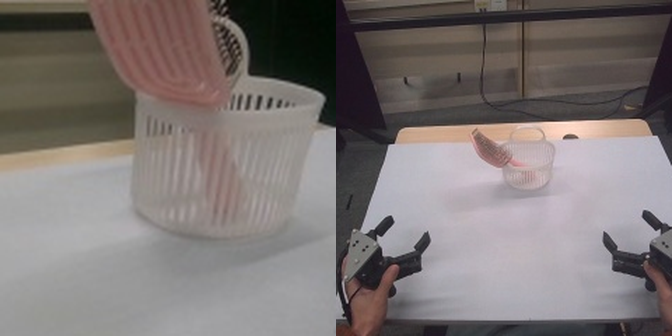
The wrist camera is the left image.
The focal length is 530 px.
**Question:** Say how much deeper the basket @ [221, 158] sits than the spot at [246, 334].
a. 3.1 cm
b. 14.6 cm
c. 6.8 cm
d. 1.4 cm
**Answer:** c

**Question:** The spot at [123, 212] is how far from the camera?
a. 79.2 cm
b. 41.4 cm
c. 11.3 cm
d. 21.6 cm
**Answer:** b

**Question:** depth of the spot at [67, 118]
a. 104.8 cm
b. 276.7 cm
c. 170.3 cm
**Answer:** c

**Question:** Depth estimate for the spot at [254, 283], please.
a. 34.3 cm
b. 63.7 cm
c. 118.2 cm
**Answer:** a

